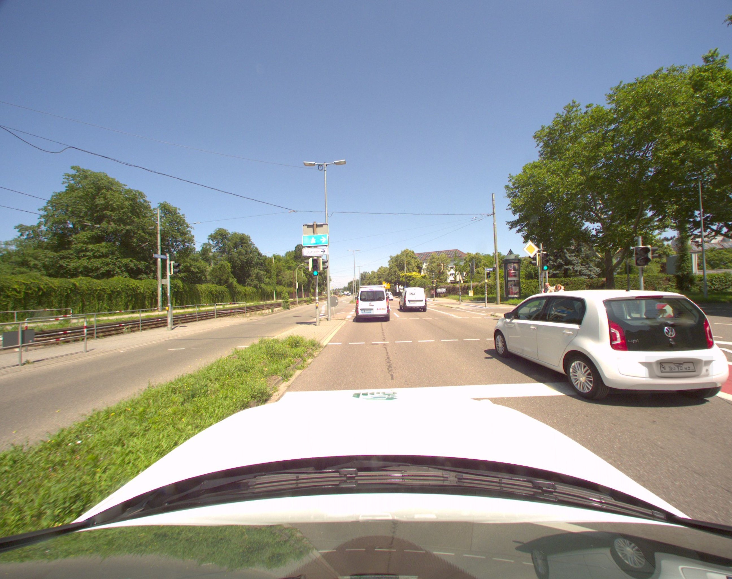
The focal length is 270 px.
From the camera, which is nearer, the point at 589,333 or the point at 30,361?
the point at 589,333

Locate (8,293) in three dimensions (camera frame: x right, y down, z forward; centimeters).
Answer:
(-2203, 34, 1663)

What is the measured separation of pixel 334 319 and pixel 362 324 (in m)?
2.77

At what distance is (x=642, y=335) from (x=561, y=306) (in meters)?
1.28

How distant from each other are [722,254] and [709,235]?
290 ft

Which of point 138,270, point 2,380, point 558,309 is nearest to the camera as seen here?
point 558,309

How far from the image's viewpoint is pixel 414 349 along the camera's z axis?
7097 mm

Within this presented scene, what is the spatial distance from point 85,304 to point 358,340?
25.1 metres

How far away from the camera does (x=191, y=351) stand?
25.4 feet

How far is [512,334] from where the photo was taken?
5641 millimetres

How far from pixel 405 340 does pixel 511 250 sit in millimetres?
24213

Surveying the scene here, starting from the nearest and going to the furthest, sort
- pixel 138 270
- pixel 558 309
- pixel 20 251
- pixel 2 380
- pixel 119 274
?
1. pixel 558 309
2. pixel 2 380
3. pixel 119 274
4. pixel 138 270
5. pixel 20 251

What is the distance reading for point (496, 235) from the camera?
26.8 m

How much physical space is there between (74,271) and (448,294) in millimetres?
50522

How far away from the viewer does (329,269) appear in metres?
15.1

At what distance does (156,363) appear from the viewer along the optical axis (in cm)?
644

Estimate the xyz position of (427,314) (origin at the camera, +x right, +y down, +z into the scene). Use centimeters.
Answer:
(356, 166, 1743)

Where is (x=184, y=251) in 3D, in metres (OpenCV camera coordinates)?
(-21.66, -4.14, 31.79)

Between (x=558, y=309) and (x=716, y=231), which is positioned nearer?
(x=558, y=309)

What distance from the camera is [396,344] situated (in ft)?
25.4

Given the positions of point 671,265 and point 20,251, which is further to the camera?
point 20,251

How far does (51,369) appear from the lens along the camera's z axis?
628cm

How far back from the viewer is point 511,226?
105 feet
